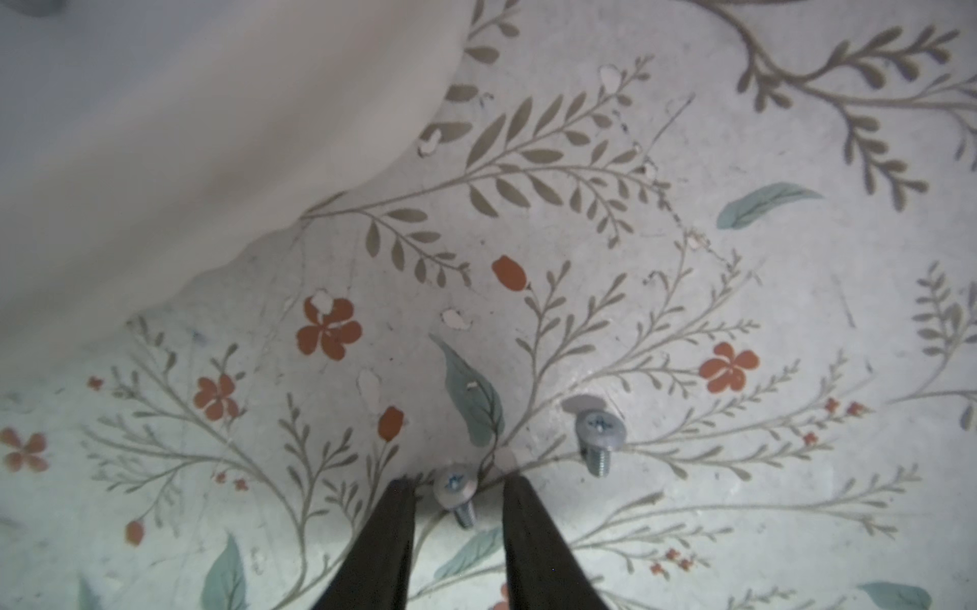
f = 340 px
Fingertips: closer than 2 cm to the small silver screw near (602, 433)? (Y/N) N
